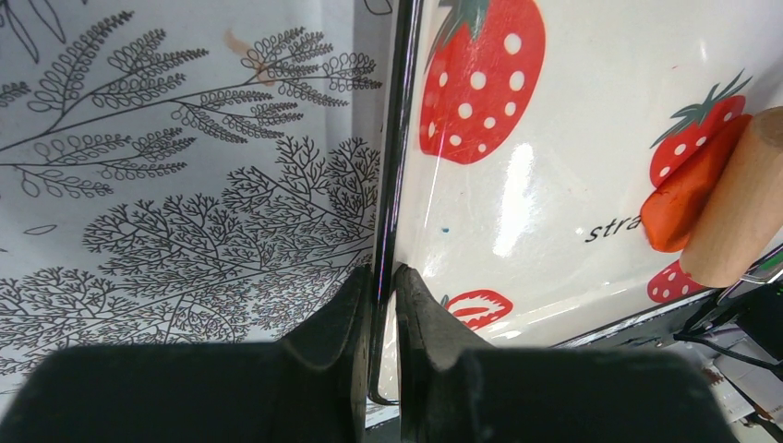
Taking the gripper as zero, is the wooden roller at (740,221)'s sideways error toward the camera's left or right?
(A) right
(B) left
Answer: (A) right
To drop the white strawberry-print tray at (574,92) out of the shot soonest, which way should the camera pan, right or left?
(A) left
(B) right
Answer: (A) left
